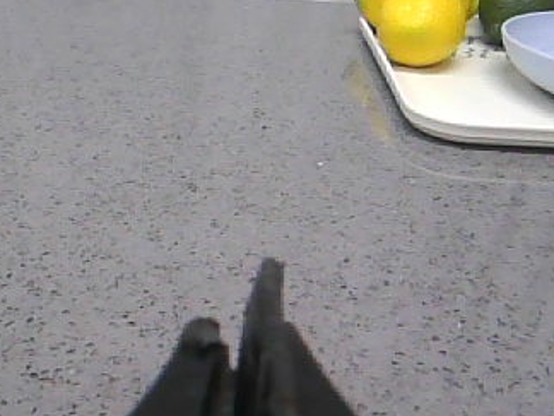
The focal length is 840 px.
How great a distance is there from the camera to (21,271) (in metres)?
0.30

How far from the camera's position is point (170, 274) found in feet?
1.00

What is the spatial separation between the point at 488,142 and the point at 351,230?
13.2 centimetres

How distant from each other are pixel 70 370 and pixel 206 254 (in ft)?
0.27

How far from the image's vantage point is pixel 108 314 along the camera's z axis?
278 mm

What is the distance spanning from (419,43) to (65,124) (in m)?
0.23

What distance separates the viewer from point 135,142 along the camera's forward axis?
41.9cm

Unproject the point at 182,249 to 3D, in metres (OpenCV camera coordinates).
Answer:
(-0.037, 0.016, 0.323)

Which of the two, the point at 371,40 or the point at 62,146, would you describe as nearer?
the point at 62,146

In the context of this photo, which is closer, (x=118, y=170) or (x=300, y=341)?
(x=300, y=341)

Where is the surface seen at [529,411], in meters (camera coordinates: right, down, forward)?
(0.074, 0.059, 0.251)

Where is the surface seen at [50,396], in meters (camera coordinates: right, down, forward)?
(-0.064, 0.053, 0.238)

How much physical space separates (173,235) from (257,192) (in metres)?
0.06

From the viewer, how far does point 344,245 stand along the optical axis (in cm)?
33.5

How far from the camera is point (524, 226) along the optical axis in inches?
14.25

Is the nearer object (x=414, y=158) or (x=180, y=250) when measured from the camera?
(x=180, y=250)

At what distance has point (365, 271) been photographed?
1.038 ft

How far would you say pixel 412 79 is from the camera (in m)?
0.55

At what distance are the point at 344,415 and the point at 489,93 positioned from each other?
47.1cm

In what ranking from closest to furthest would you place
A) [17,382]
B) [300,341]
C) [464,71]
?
1. [300,341]
2. [17,382]
3. [464,71]

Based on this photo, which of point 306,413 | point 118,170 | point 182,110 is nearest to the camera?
point 306,413

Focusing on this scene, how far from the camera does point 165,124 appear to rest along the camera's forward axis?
444mm

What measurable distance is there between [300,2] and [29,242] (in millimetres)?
493
